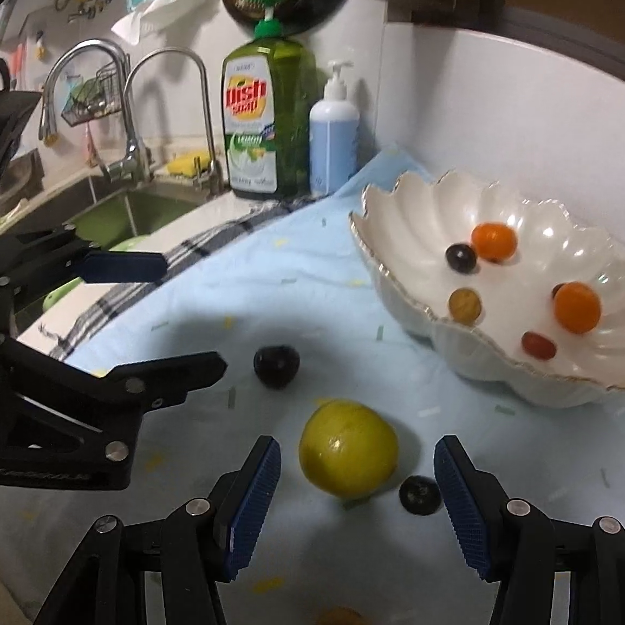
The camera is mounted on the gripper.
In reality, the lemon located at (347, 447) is 0.045 m wide.
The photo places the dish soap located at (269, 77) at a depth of 0.263 m.
